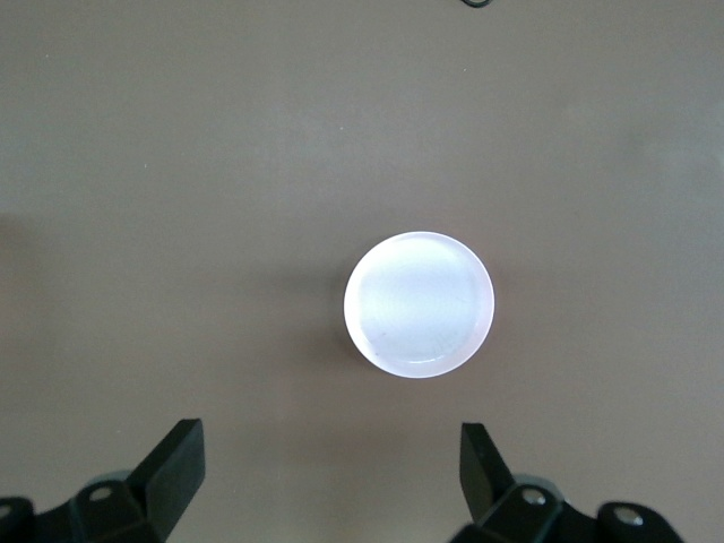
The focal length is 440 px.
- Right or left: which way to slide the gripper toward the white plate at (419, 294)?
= right
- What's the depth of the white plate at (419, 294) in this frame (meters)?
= 0.551
